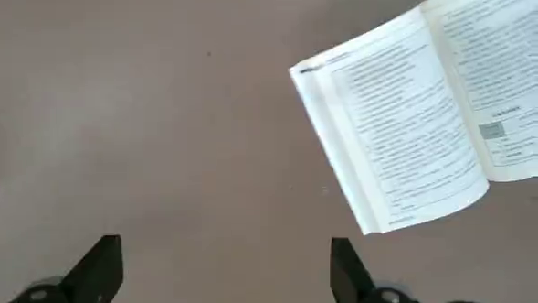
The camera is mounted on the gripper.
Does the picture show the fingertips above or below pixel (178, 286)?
above

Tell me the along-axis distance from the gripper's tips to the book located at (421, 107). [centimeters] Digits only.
24.8

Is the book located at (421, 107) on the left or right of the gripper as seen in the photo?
right

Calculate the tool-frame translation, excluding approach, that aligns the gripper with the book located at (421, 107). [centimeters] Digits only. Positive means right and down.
[19.9, -4.1]

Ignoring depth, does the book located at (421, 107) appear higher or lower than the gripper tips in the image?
higher

